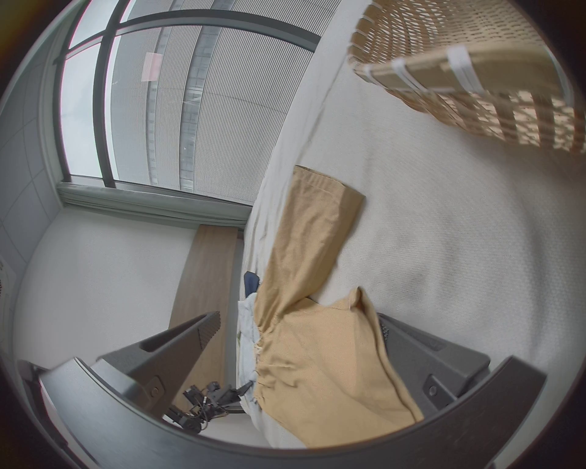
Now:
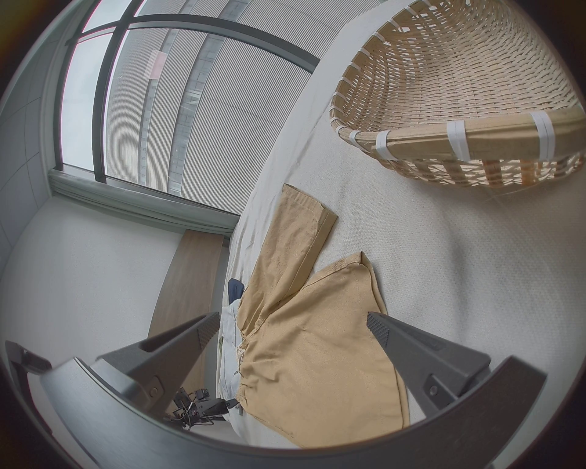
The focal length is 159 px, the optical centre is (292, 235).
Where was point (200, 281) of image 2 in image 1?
[217, 275]
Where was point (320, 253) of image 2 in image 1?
[345, 243]
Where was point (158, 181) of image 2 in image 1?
[169, 180]
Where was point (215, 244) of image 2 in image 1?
[229, 237]
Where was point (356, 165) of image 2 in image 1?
[382, 132]
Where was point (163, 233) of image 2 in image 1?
[177, 230]
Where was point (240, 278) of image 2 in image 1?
[255, 271]
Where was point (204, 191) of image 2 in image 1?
[214, 185]
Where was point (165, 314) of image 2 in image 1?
[183, 311]
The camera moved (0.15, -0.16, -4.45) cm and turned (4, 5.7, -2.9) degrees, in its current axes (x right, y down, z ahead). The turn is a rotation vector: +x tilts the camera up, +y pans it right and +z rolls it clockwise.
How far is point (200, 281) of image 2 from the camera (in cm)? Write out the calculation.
Same point in image 1: (217, 275)
Lens distortion: too large to triangulate
Estimated depth ≈ 110.7 cm
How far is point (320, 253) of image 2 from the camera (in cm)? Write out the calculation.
Same point in image 1: (345, 243)
Lens distortion: small
Corrected for the turn = (345, 243) rotated by (-4, -5.7, 2.9) degrees = (327, 256)
Shift in x = 327 − 320 = 7 px, too small to triangulate
Estimated depth ≈ 24.0 cm
